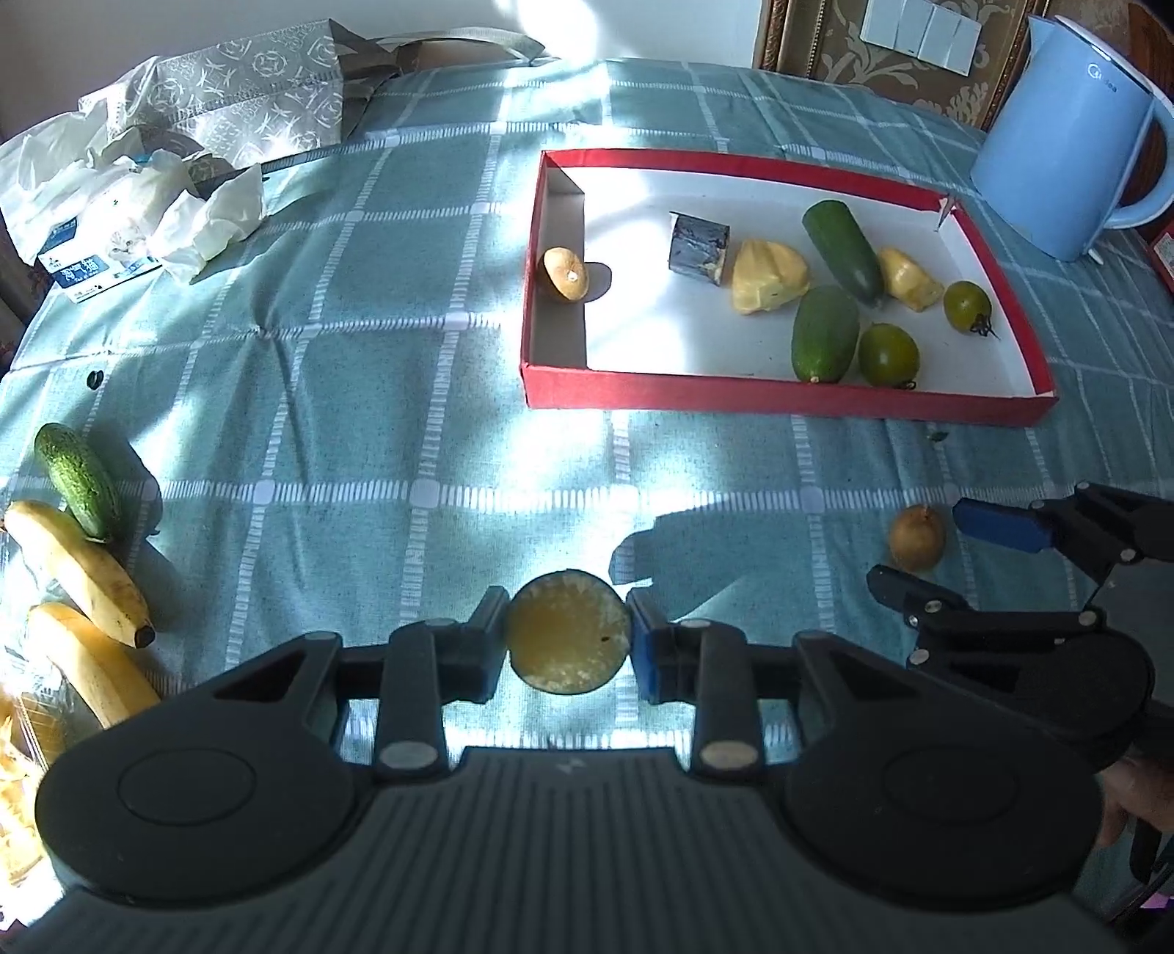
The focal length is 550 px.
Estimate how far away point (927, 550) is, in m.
0.206
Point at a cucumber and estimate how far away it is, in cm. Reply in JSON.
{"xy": [829, 223], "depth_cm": 28.7}
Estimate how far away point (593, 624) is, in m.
0.129
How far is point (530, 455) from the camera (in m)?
0.252
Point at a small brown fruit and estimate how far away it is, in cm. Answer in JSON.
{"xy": [915, 534], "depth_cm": 20.8}
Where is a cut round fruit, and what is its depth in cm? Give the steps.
Pixel: (569, 627)
Opposite edges: (553, 572), (583, 692)
Span in the image = sqrt((583 - 553)**2 + (692 - 572)**2) = 124 px
Actual span ~ 3.1 cm
Depth = focal length * actual span / span in the image = 550 * 3.1 / 124 = 13.8 cm
